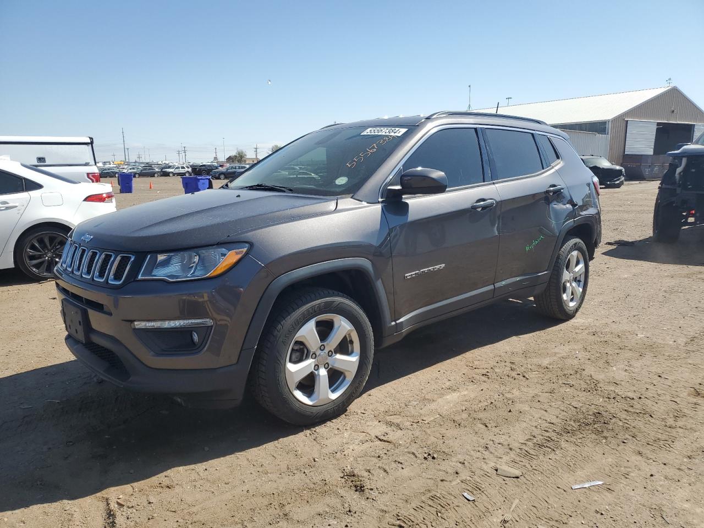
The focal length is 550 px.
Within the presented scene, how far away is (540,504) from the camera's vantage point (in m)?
2.54

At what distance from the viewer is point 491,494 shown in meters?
2.61

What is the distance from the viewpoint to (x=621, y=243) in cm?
959

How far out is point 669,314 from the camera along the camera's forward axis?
540cm

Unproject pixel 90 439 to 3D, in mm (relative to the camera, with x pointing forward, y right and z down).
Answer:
(3160, -1491, 999)

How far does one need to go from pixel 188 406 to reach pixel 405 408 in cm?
135

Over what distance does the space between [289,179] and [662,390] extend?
9.64ft

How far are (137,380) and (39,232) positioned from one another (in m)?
4.98

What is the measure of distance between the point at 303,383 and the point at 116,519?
1.16 m

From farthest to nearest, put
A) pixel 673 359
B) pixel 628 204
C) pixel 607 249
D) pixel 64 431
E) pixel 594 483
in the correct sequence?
1. pixel 628 204
2. pixel 607 249
3. pixel 673 359
4. pixel 64 431
5. pixel 594 483

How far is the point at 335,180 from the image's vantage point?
3.70 meters

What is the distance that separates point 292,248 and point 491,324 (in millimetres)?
2866

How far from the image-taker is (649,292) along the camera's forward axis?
20.5 feet

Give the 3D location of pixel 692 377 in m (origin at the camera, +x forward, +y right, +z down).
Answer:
(3.93, 2.42, 0.80)

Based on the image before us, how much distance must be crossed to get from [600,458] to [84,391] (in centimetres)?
324

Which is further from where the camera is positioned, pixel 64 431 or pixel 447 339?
pixel 447 339

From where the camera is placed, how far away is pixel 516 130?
15.7 ft

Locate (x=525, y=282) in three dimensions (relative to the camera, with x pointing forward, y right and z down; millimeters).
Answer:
(4629, 1449, 154)

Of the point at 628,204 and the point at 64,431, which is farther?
the point at 628,204

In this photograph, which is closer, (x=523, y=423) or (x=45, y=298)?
(x=523, y=423)

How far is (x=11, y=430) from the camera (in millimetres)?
3287

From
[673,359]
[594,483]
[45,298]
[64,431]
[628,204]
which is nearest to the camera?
[594,483]

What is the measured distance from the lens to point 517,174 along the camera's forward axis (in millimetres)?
4574
